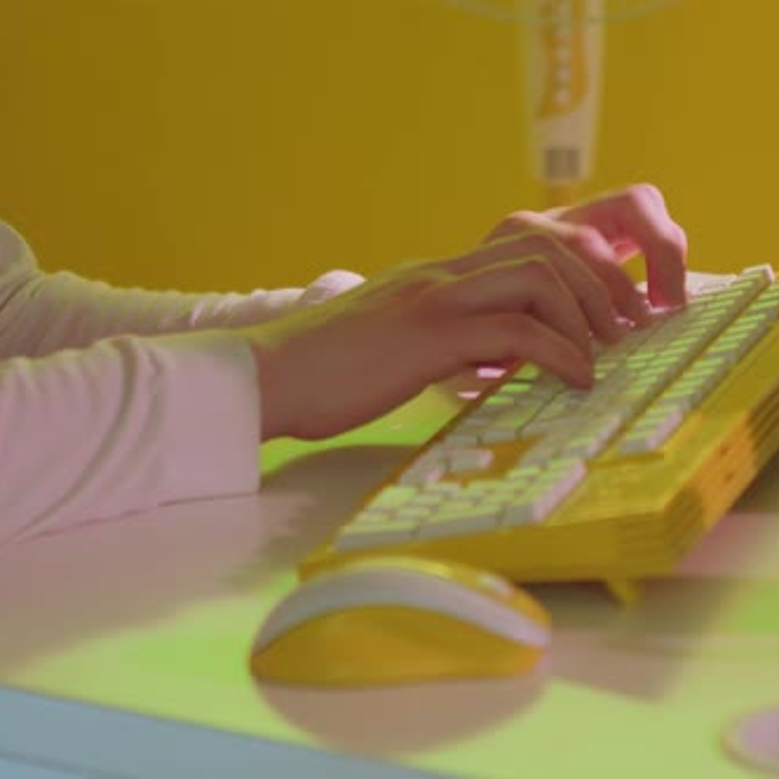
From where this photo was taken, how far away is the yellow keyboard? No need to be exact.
1.4m
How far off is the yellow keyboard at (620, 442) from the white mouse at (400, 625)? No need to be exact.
0.2m
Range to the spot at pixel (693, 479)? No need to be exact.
1.3m
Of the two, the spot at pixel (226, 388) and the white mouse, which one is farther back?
the spot at pixel (226, 388)
